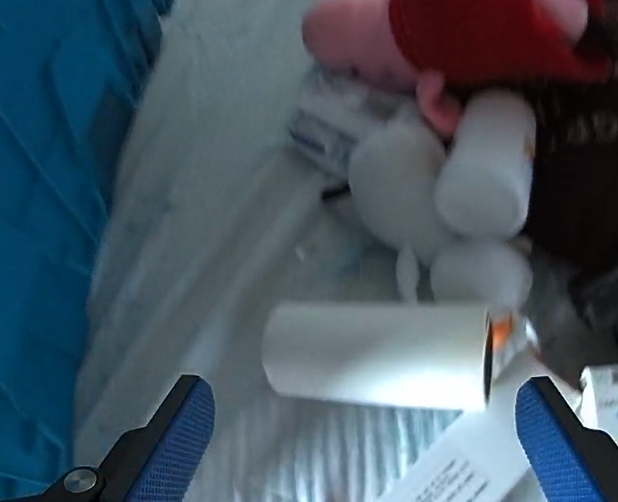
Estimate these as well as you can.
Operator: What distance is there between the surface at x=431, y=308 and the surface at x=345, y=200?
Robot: Looks like 11.9 cm.
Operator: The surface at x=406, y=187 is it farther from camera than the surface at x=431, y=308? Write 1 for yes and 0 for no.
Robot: 1
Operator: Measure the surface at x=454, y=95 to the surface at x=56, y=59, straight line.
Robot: That's roughly 21.5 cm.
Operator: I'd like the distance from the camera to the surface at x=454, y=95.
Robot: Close to 25.9 cm.
